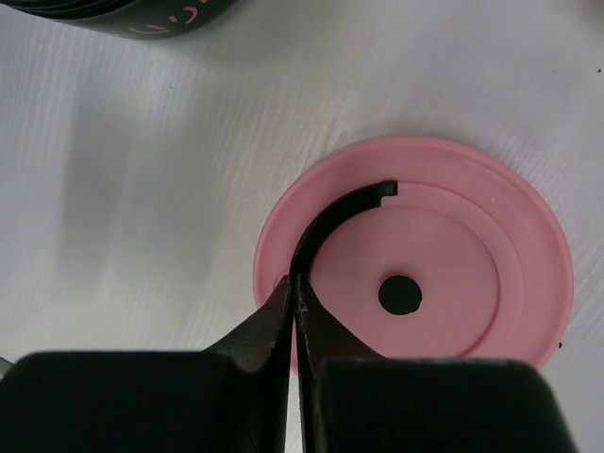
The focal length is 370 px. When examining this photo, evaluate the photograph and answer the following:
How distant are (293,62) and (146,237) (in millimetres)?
109

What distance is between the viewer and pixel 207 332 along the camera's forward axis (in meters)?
0.194

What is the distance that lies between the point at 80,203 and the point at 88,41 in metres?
0.077

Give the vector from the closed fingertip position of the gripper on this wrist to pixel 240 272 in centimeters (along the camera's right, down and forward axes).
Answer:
(-2.6, 0.0, 3.0)

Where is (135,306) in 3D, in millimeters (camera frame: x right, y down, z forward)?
(-90, 41, 199)

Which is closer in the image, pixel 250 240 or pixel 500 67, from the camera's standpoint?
pixel 500 67

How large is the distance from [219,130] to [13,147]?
11.4 centimetres

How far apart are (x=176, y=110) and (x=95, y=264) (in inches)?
3.79

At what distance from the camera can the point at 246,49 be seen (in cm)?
14.9

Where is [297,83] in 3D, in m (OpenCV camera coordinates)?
(-0.002, -0.059, 0.149)

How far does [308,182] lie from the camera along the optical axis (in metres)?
0.146

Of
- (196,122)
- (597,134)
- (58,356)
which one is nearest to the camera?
(58,356)

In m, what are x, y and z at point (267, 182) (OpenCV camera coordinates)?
(-0.015, -0.021, 0.163)

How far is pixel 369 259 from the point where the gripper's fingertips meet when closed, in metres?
0.032

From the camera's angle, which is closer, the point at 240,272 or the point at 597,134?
the point at 597,134

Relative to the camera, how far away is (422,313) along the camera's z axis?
151 mm

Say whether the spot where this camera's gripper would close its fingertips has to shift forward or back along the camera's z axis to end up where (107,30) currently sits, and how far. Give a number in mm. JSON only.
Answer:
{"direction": "back", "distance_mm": 22}

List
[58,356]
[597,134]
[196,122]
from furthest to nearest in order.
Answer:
[196,122] > [597,134] > [58,356]

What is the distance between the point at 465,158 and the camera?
130mm

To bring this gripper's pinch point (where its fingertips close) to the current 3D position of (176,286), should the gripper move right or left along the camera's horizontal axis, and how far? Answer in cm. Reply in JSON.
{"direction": "left", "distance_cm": 6.1}

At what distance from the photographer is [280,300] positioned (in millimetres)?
112

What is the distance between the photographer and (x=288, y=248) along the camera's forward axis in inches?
6.03

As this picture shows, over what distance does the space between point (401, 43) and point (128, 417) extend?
0.146 metres

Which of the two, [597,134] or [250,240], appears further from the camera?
[250,240]

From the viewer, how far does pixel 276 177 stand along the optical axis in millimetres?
162

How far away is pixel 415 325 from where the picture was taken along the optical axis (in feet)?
0.502

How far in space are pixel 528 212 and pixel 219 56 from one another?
0.134m
